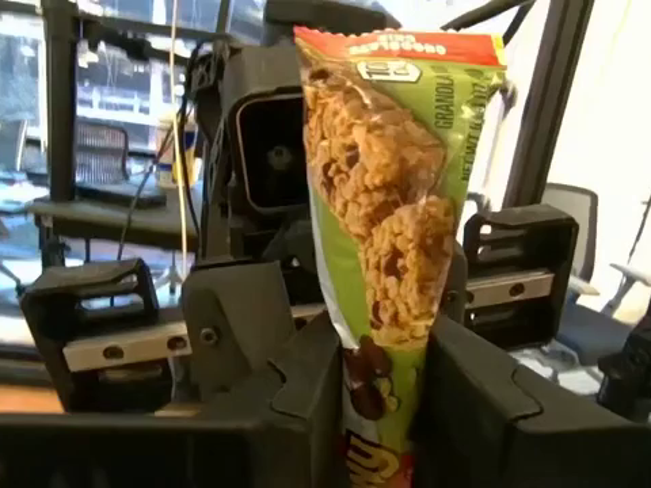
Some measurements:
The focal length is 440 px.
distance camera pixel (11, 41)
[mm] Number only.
2915
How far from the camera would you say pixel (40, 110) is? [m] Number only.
3.043
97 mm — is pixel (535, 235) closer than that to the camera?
No.
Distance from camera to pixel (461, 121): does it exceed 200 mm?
No.
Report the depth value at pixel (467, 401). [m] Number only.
0.068
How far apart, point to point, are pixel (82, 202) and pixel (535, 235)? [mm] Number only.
973
